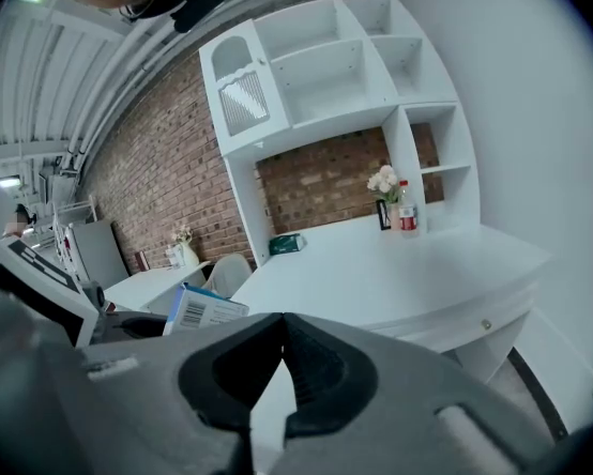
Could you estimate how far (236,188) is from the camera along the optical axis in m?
0.63

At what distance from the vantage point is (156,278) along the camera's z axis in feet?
3.14

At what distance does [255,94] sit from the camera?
483 mm

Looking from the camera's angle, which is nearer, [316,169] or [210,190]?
[316,169]

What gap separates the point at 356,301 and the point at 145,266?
6.624 feet

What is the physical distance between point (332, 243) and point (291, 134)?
1.727ft

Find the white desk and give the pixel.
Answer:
(423, 269)

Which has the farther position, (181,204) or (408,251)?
(181,204)

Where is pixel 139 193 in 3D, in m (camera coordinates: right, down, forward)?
(-1.467, -0.405, 1.091)

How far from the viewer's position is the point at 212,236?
3.525 feet

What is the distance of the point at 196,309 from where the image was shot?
133mm

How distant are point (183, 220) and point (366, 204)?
1287 millimetres

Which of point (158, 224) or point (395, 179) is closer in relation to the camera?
point (395, 179)

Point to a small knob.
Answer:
(486, 325)

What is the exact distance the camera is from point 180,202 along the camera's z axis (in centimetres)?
103.9

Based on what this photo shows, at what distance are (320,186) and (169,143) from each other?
1183mm

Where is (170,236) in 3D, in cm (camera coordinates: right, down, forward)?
(-107.3, 0.6, 115.2)

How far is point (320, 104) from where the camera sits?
65.7 centimetres

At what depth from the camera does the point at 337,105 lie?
646 millimetres
